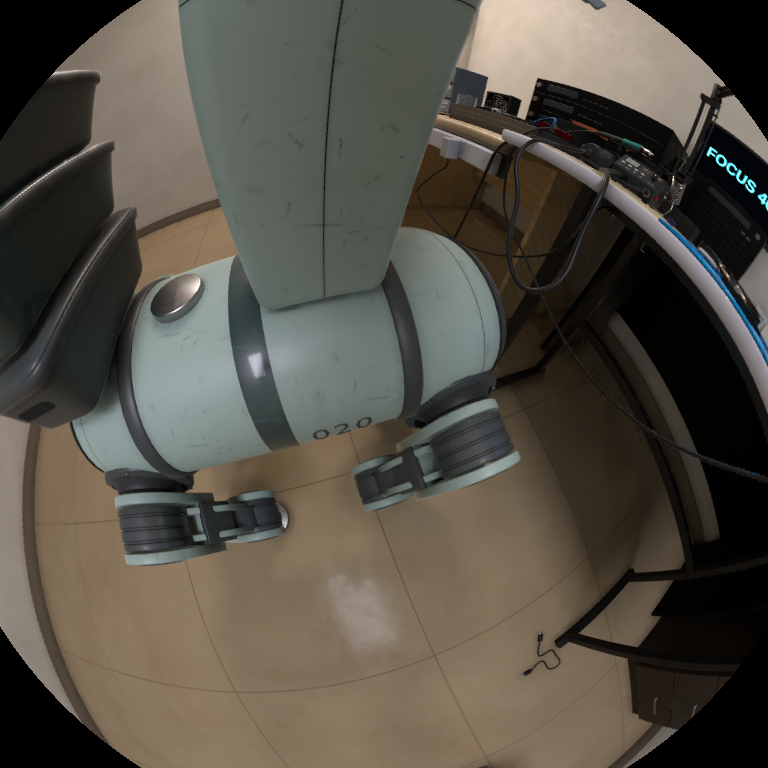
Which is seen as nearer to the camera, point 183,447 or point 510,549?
point 183,447

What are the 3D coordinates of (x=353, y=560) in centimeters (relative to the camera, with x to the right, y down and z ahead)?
(-8.0, 46.0, 60.9)

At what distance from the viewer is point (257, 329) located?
200 millimetres

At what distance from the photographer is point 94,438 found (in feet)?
0.510

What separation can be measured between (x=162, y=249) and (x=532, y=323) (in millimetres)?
2266

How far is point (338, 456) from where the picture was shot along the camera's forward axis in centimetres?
75.2

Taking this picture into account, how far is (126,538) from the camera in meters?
0.157

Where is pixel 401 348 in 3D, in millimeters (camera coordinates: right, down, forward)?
(15, -30, 228)

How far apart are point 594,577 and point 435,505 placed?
2.231 ft

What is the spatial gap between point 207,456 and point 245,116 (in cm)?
25.6

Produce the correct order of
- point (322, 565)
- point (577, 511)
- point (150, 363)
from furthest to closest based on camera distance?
point (577, 511) > point (322, 565) > point (150, 363)

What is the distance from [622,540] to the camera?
63.3 centimetres

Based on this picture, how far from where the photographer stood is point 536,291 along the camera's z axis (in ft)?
0.754

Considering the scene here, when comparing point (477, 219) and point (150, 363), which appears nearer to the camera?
point (150, 363)

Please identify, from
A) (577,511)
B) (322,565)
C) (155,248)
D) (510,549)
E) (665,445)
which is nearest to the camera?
(322,565)

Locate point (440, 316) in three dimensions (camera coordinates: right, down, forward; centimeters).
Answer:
(5.1, -6.1, 23.8)

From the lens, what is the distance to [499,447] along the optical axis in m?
0.253

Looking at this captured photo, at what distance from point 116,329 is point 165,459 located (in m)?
0.134

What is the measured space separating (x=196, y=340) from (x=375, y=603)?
719mm

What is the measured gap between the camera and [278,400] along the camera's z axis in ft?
0.685

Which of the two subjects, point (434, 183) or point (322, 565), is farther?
point (434, 183)

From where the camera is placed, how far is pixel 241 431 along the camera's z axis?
210 millimetres

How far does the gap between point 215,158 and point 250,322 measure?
5.63 inches
